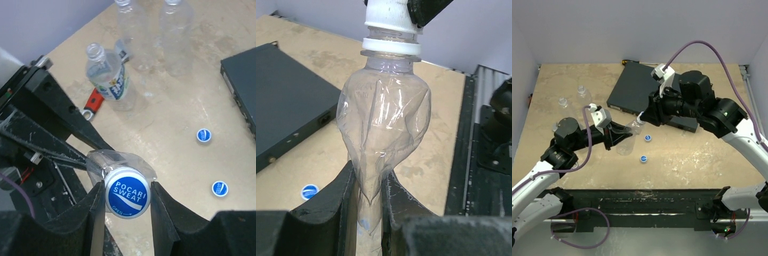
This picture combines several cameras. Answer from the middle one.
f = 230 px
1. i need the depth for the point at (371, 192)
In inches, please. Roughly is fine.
4 inches.
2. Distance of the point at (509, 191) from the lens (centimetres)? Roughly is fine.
45 centimetres.
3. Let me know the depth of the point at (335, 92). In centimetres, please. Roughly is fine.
51 centimetres.
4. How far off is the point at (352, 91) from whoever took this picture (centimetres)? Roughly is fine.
12 centimetres.
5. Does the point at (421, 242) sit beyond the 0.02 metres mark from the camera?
Yes.
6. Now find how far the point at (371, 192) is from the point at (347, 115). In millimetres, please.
41 millimetres.
